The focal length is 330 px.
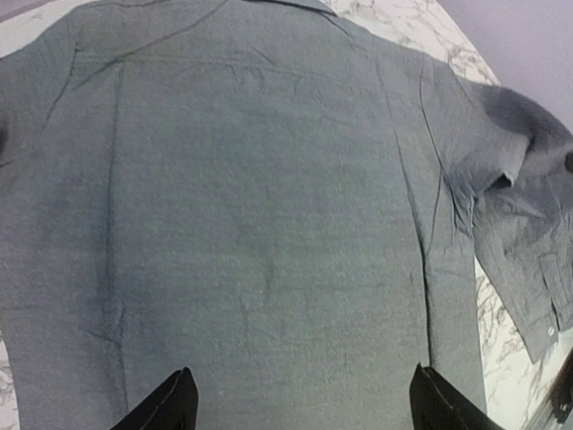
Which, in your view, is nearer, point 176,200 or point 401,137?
point 176,200

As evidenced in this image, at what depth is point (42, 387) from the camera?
0.573 ft

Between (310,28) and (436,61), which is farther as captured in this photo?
(436,61)

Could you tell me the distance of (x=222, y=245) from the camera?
246mm

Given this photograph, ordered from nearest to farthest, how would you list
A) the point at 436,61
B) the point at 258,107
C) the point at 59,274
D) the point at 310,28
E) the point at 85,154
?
the point at 59,274, the point at 85,154, the point at 258,107, the point at 310,28, the point at 436,61

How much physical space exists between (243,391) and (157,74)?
27.0cm

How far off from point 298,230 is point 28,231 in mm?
216

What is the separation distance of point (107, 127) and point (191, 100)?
7.6 centimetres

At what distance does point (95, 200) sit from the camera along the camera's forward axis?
0.730 ft

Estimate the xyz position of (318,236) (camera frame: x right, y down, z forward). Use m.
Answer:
(0.026, 0.017, 0.272)

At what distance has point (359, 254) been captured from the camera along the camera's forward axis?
27.9 centimetres

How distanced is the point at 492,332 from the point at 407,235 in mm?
159

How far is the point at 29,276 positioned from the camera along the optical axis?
19.4 cm

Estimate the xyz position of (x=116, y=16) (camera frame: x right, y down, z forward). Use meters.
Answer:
(-0.158, -0.181, 0.244)

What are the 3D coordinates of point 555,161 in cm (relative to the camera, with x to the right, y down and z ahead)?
(30.6, -6.1, 29.2)

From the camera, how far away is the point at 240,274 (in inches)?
9.58

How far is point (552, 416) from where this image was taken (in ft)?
1.005

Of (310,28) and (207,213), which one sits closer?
(207,213)

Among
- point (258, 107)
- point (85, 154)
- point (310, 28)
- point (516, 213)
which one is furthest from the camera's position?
point (516, 213)

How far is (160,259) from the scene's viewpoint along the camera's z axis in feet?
0.747

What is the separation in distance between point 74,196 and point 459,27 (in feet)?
2.281

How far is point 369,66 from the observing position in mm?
357

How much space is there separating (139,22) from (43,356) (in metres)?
0.288
